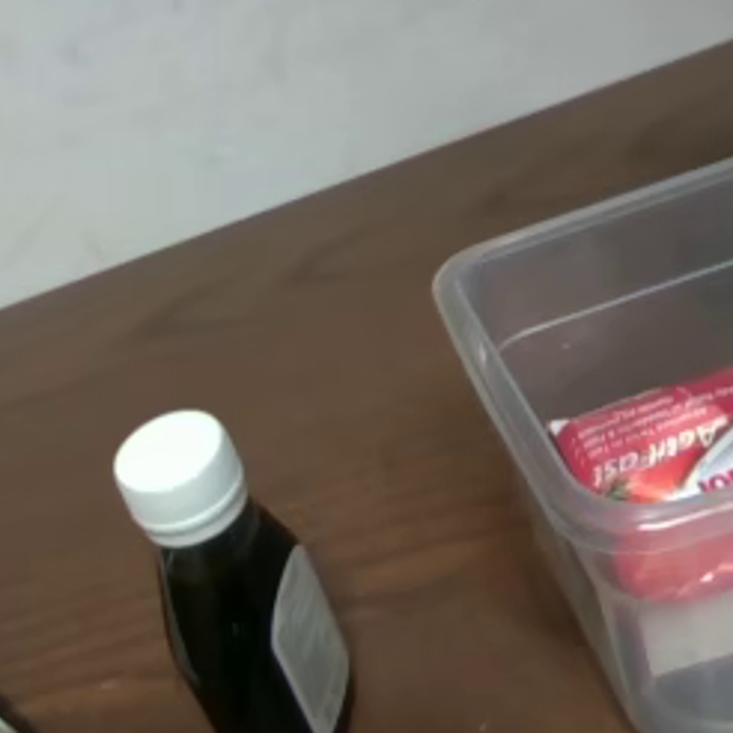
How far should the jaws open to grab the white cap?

29 millimetres.

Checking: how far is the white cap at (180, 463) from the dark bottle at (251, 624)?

49 millimetres.

